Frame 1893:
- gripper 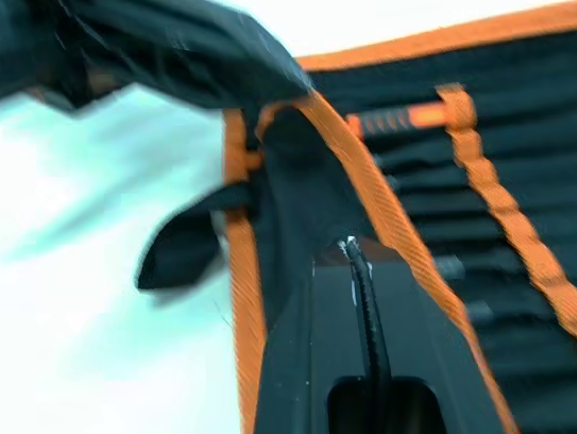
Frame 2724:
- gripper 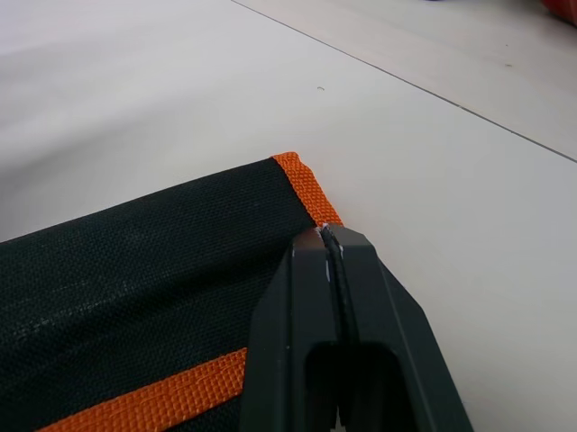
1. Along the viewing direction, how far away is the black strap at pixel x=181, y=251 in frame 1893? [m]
0.139 m
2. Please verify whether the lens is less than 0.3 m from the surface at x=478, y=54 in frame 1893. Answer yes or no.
Yes
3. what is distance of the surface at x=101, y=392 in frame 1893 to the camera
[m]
0.115 m
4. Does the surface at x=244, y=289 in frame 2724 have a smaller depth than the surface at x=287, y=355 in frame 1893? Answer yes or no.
No
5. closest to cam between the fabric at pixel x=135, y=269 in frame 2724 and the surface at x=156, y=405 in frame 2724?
The surface at x=156, y=405 in frame 2724
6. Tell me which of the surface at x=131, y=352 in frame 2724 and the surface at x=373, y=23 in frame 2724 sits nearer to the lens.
The surface at x=131, y=352 in frame 2724
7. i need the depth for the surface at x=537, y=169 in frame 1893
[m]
0.156 m
